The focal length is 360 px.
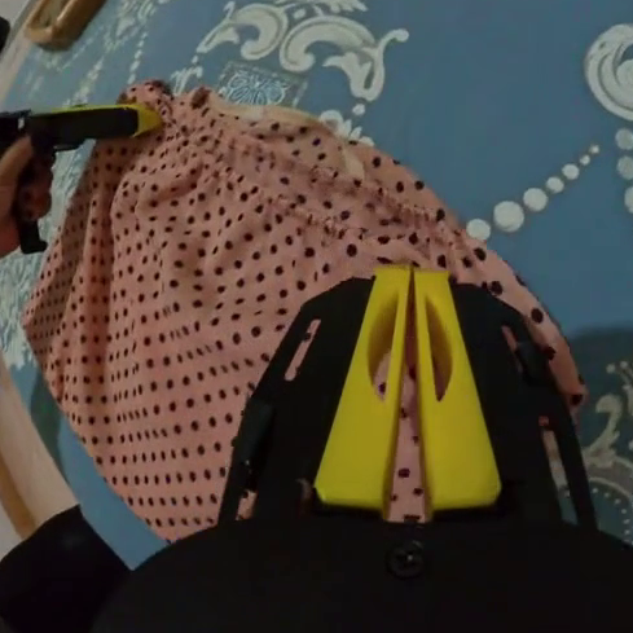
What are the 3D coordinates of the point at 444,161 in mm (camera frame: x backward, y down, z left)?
(-242, -116, -92)

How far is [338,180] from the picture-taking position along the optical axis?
260mm

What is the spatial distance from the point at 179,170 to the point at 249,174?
0.281 feet

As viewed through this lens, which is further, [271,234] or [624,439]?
[271,234]

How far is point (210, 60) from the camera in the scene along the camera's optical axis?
37.1cm

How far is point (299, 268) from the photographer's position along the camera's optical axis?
28.0 centimetres

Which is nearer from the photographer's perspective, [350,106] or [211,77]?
[350,106]

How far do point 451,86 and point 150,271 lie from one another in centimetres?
31.6

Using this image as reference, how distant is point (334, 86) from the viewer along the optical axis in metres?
0.29

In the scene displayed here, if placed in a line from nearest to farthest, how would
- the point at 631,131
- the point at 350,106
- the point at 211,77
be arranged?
the point at 631,131 → the point at 350,106 → the point at 211,77

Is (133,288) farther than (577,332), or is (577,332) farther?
(133,288)

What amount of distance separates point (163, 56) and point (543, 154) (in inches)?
19.97

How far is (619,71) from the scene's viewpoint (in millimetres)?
173

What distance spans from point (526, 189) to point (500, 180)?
0.79 inches

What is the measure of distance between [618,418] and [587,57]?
0.928 ft

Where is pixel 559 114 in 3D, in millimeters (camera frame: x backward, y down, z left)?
(-199, -151, -174)

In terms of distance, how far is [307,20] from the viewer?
0.31 meters

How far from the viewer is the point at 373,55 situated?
0.27 m

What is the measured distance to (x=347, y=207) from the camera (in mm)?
258

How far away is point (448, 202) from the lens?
24.0 centimetres

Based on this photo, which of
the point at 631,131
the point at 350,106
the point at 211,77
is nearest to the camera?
the point at 631,131

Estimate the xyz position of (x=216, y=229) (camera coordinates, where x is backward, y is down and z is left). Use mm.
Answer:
(-316, -74, 90)

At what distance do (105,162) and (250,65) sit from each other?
0.19 metres
